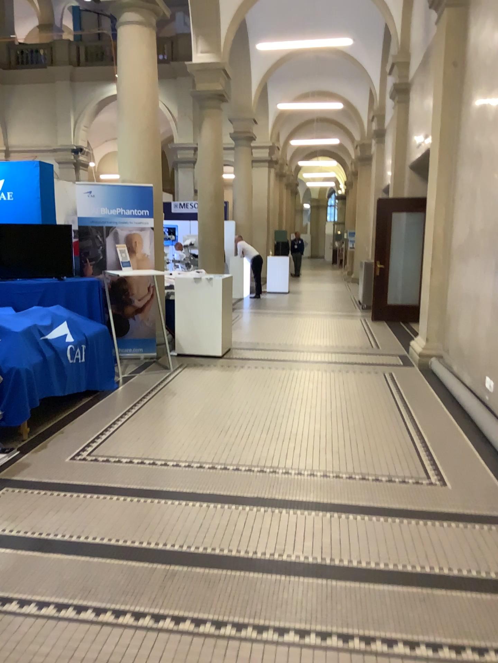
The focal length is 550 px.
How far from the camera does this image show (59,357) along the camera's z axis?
434cm

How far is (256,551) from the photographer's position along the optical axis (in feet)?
8.61

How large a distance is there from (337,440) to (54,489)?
2.00 m

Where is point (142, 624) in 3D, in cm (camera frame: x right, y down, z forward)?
(-40, 115, 210)

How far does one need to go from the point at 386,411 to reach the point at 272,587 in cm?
264

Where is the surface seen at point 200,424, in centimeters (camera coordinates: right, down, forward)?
(-38, 80, 438)

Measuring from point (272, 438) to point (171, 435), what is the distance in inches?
30.0

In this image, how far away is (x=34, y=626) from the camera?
2074 millimetres

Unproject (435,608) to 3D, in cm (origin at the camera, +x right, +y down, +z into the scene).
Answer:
(76, 115, 222)

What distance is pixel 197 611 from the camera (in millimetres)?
2178

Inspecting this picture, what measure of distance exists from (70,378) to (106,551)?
84.0 inches

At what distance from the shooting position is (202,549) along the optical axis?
8.65 feet

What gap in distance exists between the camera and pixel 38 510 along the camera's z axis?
295 centimetres

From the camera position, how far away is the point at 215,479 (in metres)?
3.39

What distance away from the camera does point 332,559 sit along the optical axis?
8.41 ft

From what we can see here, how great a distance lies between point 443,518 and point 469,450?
3.69ft

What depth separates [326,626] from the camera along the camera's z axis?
2.10m
